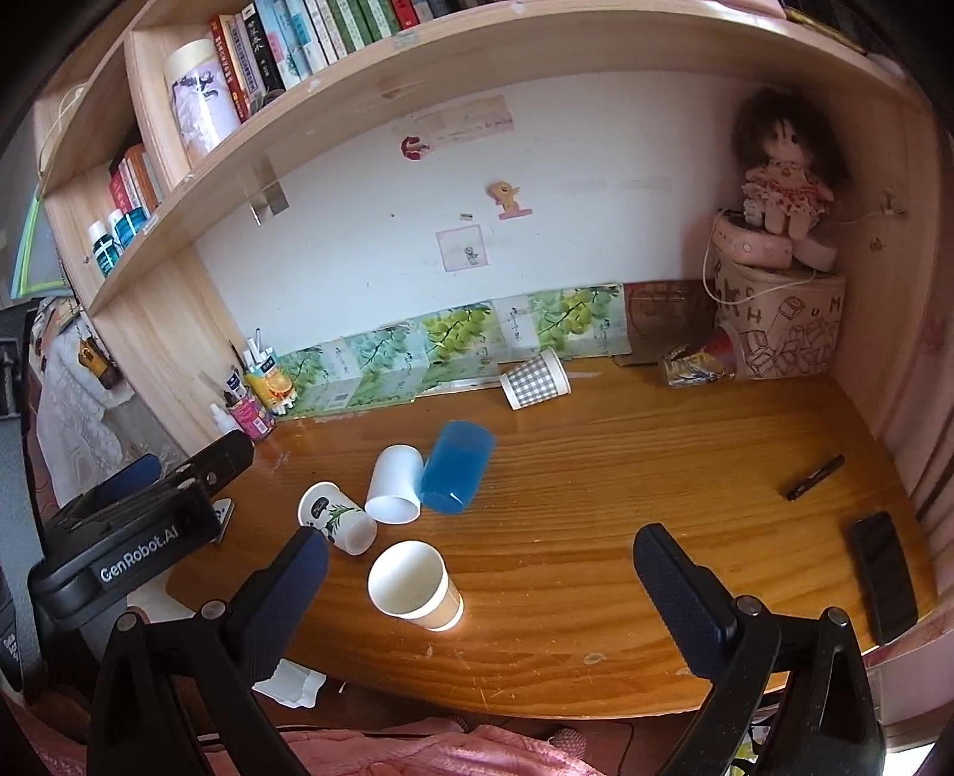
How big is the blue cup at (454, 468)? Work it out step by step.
Real span ≈ 11.1 cm
Edge pixels: (438, 511), (472, 423)
Span in pixels = √((472 − 438)² + (511 − 423)²) = 94 px
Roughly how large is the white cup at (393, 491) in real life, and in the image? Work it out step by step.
Real span ≈ 9.8 cm
Edge pixels: (391, 524), (396, 445)
Span in pixels = √((396 − 391)² + (524 − 445)²) = 79 px
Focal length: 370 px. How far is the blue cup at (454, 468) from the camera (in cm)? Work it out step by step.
Distance from the camera = focal length × real span / span in pixels = 370 × 11.1 / 94 = 43.7 cm
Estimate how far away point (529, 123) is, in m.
0.373
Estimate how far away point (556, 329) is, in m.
0.600
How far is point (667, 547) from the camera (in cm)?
9.1
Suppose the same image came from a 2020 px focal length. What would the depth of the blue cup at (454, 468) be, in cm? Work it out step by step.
Distance from the camera = focal length × real span / span in pixels = 2020 × 11.1 / 94 = 238.5 cm
